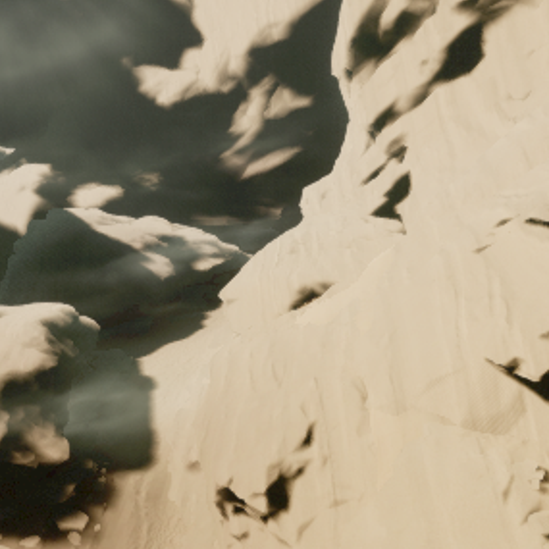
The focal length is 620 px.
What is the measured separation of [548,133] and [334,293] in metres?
10.2

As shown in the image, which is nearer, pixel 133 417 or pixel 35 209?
pixel 133 417

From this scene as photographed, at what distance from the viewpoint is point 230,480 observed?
65.6 ft

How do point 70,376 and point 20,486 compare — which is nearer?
point 20,486

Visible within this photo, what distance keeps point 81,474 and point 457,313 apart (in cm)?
1616

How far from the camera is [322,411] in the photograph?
68.5 ft

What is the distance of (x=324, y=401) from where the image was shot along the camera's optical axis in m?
21.1

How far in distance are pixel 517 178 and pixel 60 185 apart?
208 feet

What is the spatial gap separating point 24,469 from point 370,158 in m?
28.4

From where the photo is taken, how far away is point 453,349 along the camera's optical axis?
19275mm

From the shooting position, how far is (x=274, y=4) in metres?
76.0

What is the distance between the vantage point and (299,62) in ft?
253

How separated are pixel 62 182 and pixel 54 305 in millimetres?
47100

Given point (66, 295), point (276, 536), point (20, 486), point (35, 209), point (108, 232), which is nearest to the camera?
point (276, 536)

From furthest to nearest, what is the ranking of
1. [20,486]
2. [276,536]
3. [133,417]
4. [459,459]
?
[133,417]
[20,486]
[276,536]
[459,459]

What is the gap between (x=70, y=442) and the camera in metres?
27.1

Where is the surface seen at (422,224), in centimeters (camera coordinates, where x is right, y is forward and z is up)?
(632, 2888, 221)

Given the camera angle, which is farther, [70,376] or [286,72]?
[286,72]

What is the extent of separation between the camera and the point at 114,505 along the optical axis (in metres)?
24.3

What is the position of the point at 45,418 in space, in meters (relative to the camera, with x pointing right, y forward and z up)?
(-10.33, 26.22, -6.47)

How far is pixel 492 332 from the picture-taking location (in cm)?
1811

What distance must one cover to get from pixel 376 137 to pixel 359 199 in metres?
4.19

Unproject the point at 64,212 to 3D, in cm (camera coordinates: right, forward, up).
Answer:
(-1914, 5338, 556)
